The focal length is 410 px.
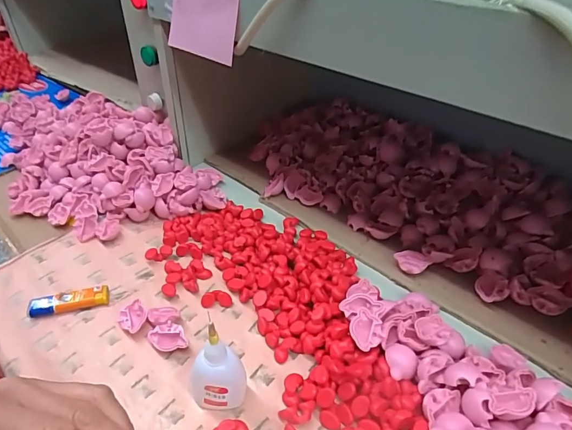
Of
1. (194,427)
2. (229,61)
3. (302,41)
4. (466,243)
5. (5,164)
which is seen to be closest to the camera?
(194,427)

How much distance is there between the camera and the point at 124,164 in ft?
1.788

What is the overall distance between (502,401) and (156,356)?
0.286m

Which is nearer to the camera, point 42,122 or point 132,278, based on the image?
point 132,278

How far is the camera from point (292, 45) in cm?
36.4

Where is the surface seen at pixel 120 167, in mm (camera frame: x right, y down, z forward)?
(-224, -63, 541)

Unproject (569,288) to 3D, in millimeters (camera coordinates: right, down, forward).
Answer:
(271, 72, 416)

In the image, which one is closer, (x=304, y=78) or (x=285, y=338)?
(x=285, y=338)

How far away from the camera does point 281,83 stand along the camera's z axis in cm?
57.0

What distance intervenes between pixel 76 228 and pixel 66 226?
25 mm

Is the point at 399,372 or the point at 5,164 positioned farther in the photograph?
the point at 5,164

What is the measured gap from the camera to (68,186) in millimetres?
551

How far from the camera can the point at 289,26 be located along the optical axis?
1.156 feet

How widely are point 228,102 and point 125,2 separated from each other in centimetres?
21.4

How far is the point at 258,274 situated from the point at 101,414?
23.3 centimetres

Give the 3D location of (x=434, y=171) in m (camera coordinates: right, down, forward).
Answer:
(0.198, -0.057, 0.578)

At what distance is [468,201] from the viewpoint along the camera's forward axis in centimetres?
52.6

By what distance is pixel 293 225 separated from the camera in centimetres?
50.6

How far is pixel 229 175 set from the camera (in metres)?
0.600

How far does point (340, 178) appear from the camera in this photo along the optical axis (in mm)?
560

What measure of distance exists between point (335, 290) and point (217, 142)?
43.4 centimetres

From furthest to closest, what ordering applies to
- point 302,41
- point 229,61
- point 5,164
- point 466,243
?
point 5,164, point 466,243, point 229,61, point 302,41

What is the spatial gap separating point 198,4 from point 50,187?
326mm
